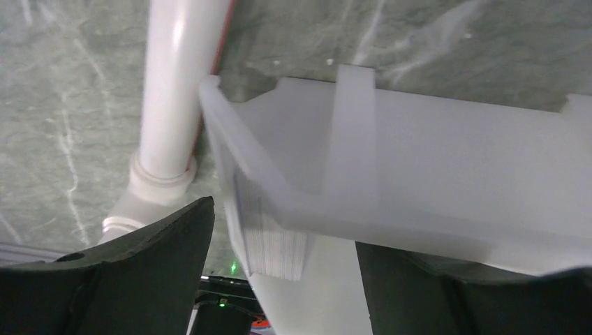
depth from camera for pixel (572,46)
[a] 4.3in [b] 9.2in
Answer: [a] 4.3in
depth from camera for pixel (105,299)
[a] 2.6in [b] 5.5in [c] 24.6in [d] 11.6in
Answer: [a] 2.6in
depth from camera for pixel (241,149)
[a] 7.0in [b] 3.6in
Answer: [b] 3.6in
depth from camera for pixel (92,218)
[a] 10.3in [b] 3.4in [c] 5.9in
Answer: [a] 10.3in
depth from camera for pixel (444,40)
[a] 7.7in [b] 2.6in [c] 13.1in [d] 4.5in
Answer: [d] 4.5in
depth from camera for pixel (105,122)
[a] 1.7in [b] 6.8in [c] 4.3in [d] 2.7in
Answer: [b] 6.8in
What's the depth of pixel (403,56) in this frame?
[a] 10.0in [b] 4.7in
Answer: [b] 4.7in
